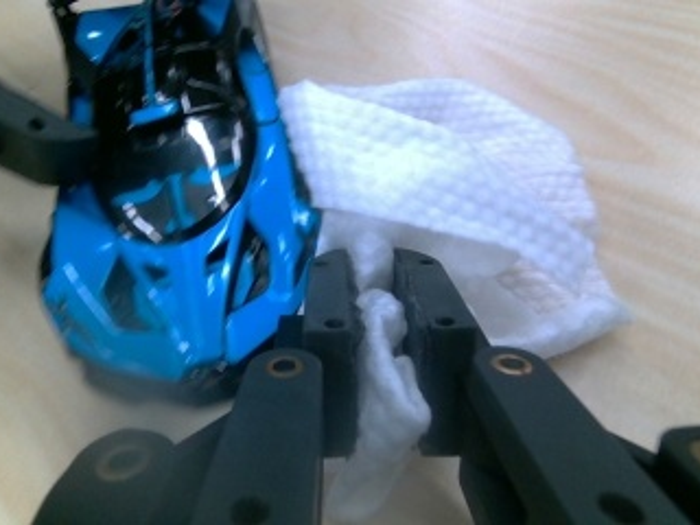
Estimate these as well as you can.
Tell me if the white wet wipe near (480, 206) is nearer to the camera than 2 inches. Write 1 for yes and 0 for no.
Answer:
0
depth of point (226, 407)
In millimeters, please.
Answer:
approx. 105 millimeters
